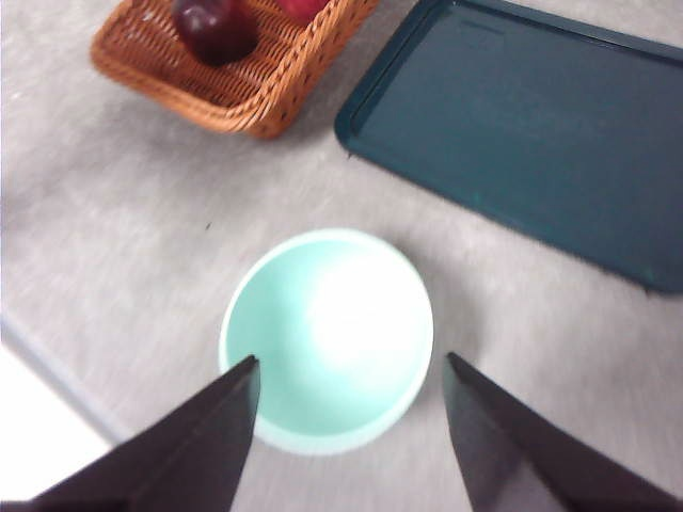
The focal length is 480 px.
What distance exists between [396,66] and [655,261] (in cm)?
22.7

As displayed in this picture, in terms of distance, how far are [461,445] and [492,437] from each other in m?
0.019

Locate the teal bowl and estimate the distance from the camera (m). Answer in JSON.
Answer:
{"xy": [328, 338], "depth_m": 0.317}

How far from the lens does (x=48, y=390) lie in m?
0.357

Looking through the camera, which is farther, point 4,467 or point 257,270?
point 4,467

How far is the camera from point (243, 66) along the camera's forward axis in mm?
409

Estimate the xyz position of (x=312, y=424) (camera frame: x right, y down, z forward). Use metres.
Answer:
(-0.021, 0.094, 0.266)

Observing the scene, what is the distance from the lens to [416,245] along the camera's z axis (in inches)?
12.70

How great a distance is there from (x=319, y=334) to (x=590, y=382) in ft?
0.534

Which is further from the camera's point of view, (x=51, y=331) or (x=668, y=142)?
(x=51, y=331)

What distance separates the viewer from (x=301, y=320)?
0.320 metres

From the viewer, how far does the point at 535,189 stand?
12.23 inches

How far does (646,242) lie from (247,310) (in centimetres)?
23.9

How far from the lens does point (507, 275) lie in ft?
0.983

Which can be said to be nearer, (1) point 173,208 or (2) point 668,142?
(2) point 668,142

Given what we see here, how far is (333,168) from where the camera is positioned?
362 mm

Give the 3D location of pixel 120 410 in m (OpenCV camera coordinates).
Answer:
(-0.160, 0.108, 0.336)

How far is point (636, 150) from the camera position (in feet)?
0.994
